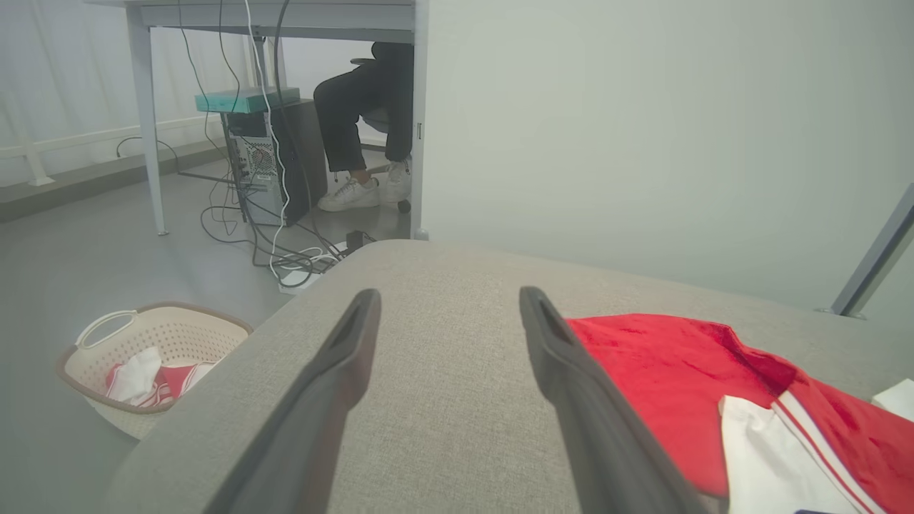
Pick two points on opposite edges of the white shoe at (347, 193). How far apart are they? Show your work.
True size ≈ 28.1 cm
Edge pixels: (321, 197), (377, 190)
Size in the image = √((377 − 321)² + (197 − 190)²) = 56 px
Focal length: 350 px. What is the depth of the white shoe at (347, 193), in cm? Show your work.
Depth = focal length × true size ÷ size in the image = 350 × 28.1 ÷ 56 = 175.6 cm
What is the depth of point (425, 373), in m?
0.320
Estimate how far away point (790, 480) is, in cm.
23.9
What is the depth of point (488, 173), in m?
0.824
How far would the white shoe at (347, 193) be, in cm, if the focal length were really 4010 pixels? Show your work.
Depth = focal length × true size ÷ size in the image = 4010 × 28.1 ÷ 56 = 2012.2 cm
